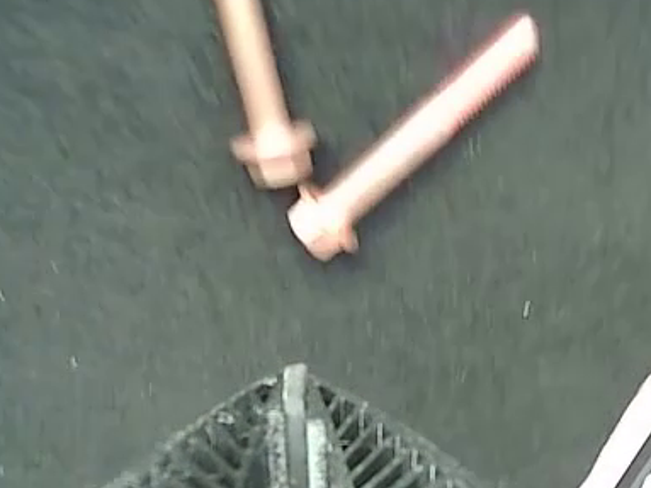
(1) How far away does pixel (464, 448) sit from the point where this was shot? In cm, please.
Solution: Around 23.6 centimetres
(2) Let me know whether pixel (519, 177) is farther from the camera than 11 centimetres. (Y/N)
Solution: Y
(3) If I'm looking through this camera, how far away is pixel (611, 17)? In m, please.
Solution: Around 0.179 metres
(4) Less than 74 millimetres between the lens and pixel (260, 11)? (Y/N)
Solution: N
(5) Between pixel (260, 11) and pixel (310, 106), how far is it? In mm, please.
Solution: Around 25 millimetres
